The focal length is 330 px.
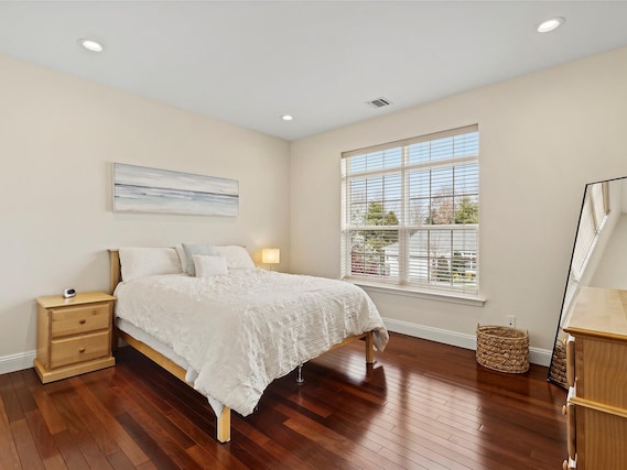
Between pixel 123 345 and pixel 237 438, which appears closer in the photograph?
pixel 237 438

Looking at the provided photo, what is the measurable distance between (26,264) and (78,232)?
18.4 inches

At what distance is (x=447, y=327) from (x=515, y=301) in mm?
727

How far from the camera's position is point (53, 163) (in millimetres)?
2988

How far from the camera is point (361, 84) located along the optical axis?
3197mm

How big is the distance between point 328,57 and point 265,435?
9.22 feet

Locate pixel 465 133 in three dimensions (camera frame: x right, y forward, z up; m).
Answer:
(1.61, 3.43, 1.07)

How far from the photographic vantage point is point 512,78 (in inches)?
121

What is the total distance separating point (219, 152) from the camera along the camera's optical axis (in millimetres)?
4265

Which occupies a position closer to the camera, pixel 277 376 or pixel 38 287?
pixel 277 376

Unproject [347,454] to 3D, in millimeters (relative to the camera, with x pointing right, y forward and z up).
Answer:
(185, 1754, -1181)

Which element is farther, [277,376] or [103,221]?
[103,221]

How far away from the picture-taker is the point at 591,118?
270cm

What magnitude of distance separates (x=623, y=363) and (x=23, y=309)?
3.89m

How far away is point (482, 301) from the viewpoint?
326 centimetres

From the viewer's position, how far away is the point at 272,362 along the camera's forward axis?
2.04 m

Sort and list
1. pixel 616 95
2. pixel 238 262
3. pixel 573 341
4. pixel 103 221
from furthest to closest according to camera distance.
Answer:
pixel 238 262
pixel 103 221
pixel 616 95
pixel 573 341

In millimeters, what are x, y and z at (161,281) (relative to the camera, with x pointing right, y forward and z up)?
(-1375, 2962, -418)

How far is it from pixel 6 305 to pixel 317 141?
3863 millimetres

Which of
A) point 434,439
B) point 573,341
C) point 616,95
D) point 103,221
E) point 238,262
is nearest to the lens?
point 573,341

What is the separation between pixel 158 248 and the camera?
11.8 feet

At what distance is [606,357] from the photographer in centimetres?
88

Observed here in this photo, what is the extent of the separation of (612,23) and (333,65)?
6.56 ft
